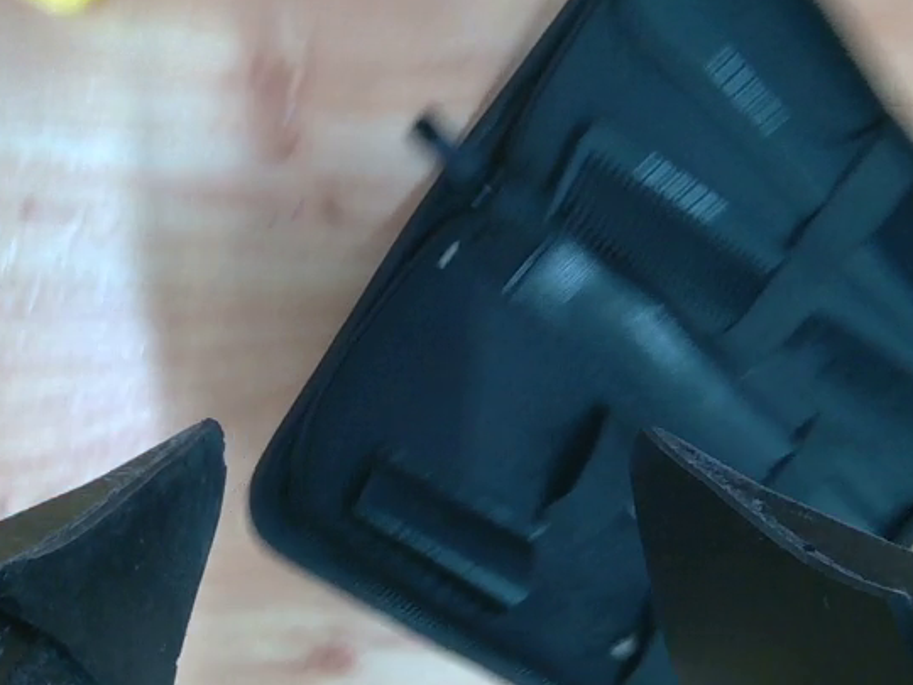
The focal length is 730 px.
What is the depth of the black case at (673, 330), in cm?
21.4
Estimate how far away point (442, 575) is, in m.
0.214
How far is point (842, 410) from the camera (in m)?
0.242
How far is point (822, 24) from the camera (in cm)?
19.8
